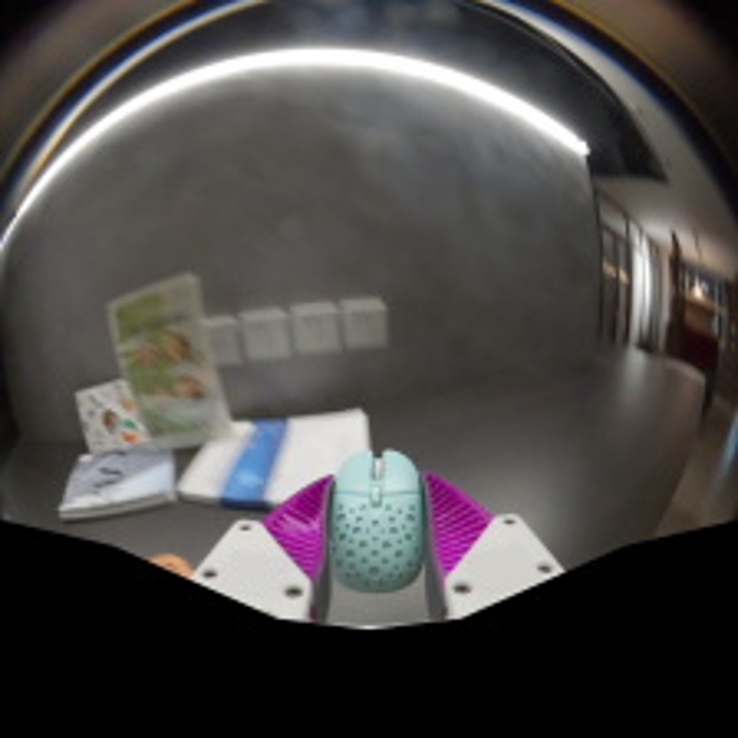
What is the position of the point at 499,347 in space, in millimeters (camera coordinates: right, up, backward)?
(361, 57, -747)

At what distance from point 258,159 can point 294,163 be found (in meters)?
0.079

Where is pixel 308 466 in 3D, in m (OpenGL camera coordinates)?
(-0.096, -0.153, -0.426)

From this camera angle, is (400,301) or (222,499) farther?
(400,301)

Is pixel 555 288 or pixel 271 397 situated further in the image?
pixel 555 288

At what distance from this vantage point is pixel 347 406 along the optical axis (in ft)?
2.176

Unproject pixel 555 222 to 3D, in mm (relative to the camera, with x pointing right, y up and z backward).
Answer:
(597, 469, -691)

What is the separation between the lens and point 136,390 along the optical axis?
43.4cm

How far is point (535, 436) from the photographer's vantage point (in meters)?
0.482

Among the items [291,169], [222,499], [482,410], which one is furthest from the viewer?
[482,410]

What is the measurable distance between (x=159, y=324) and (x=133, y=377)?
0.131 m

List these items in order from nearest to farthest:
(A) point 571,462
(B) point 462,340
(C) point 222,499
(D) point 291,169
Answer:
1. (C) point 222,499
2. (A) point 571,462
3. (D) point 291,169
4. (B) point 462,340

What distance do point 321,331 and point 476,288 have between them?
39.7cm

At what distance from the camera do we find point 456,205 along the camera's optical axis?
59.5 cm

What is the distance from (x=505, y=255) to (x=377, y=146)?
43.2 cm

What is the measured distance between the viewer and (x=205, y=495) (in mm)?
352

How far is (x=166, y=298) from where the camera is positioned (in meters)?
0.407

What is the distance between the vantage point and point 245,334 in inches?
21.49

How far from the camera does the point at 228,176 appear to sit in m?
0.436

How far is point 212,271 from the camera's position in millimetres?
493

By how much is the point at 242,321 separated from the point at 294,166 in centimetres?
34.4

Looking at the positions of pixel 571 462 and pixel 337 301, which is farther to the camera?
pixel 337 301

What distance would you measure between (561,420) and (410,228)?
1.769ft
